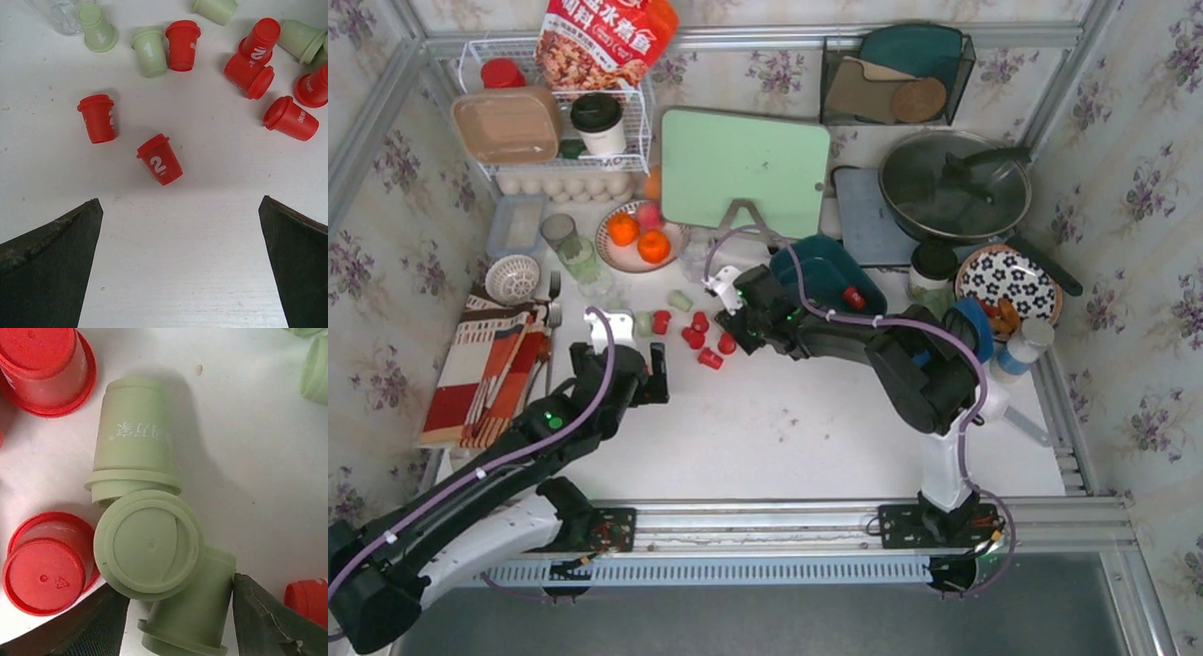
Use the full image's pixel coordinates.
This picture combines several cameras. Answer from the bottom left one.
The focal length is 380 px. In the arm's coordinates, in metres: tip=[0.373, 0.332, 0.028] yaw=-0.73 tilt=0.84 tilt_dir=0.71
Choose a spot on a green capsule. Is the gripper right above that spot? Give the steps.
Green capsule: at (188, 611)
Where the gripper would land: (166, 586)
Offset right in the image ≈ 0.005 m
Offset up in the image ≈ -0.006 m
Image right, in the arm's axes = (cos(yaw), sin(yaw)) = (cos(-0.73), sin(-0.73)) = (0.745, -0.667)
Image up, in the arm's axes = (-sin(yaw), cos(yaw)) = (0.667, 0.745)
Move = offset right * image right + offset up * image up = 0.005 * (0.745, -0.667) + (-0.006) * (0.667, 0.745) = (0.000, -0.008) m
Goal = tip + move = (0.373, 0.332) + (0.000, -0.008) = (0.373, 0.324) m
Length of the move = sqrt(0.000^2 + (-0.008)^2) = 0.008 m
Lined up (within 0.02 m)? 0.008 < 0.02, so yes
